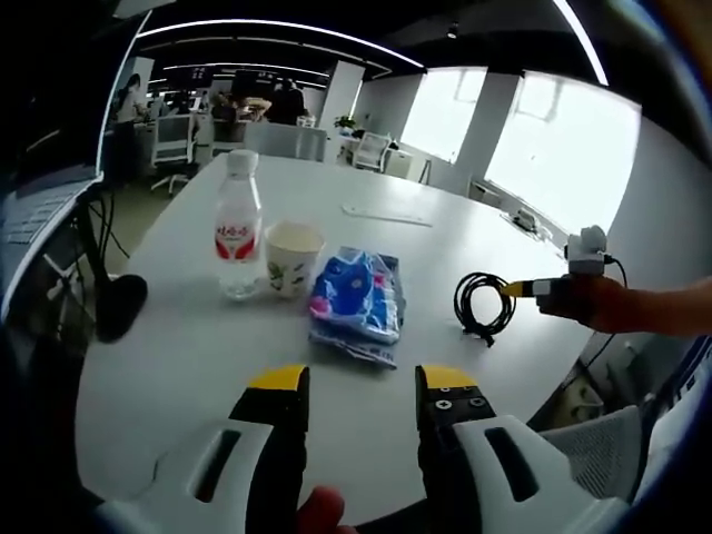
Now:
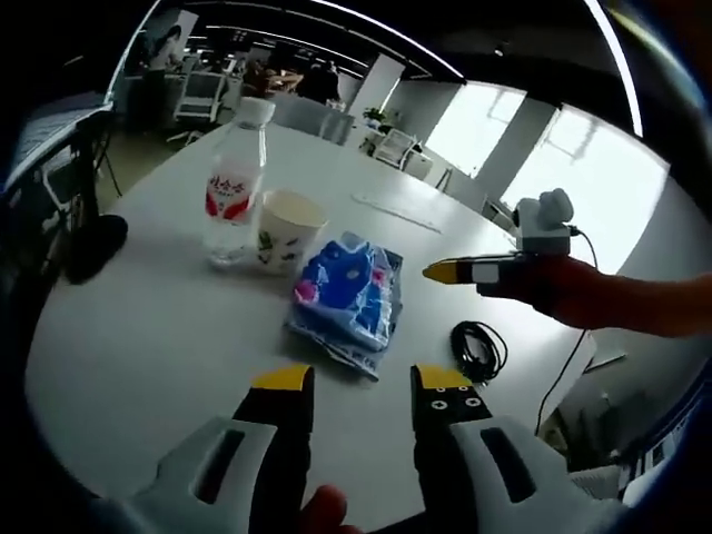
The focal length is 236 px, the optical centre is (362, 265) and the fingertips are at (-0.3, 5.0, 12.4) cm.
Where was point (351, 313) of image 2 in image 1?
[361, 316]
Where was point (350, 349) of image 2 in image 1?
[368, 347]
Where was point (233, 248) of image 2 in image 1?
[247, 283]
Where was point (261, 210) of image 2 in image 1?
[266, 246]
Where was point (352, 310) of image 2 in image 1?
[361, 314]
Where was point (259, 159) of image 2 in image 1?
[255, 204]
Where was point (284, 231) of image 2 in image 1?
[290, 260]
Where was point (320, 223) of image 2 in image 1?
[320, 245]
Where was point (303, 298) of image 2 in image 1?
[318, 312]
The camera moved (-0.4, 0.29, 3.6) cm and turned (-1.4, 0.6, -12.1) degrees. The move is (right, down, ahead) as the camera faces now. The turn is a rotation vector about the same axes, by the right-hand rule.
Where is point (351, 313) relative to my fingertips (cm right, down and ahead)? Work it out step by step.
In image 1: (361, 316)
Lens distortion: small
Corrected for the turn = (361, 316) rotated by (1.4, -0.6, 12.1) degrees = (349, 308)
Parallax in y = 308 − 313 = -5 px, too small to triangulate
Depth by eye ≈ 21.3 cm
Right of the camera = (x − centre x) × depth / focal length = (351 − 362) × 21.3 / 236 = -1.0 cm
Down from the camera = (y − centre y) × depth / focal length = (313 − 265) × 21.3 / 236 = 4.3 cm
Offset = (right, down, depth) − fingertips = (-1.0, 4.3, 21.3) − (-0.3, 5.0, 12.4) = (-0.7, -0.7, 8.9) cm
If I closed now, would that point be between the fingertips? no
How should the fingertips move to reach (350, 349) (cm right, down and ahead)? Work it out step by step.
In image 1: (368, 347)
Lens distortion: small
Corrected for the turn = (368, 347) rotated by (1.4, -0.6, 12.1) degrees = (349, 340)
Parallax in y = 340 − 349 = -9 px, too small to triangulate
Depth by eye ≈ 21.4 cm
Right of the camera ≈ -1.1 cm
Down from the camera ≈ 8.1 cm
Offset = (right, down, depth) − fingertips = (-1.1, 8.1, 21.4) − (-0.3, 5.0, 12.4) = (-0.8, 3.1, 9.0) cm
If I closed now, would that point be between the fingertips? no
